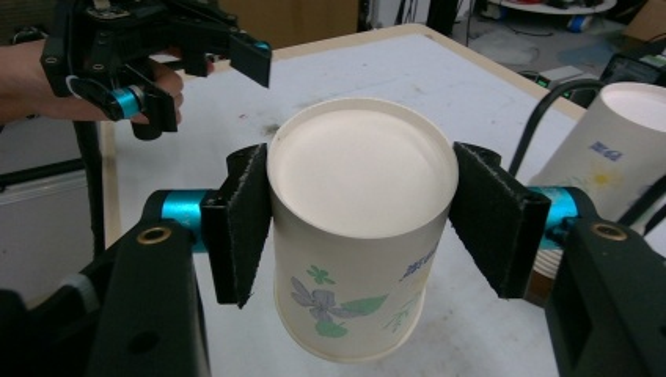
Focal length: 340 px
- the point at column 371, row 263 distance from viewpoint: 3.4 inches.
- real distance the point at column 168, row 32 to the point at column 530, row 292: 12.2 inches.
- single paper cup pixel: column 357, row 228
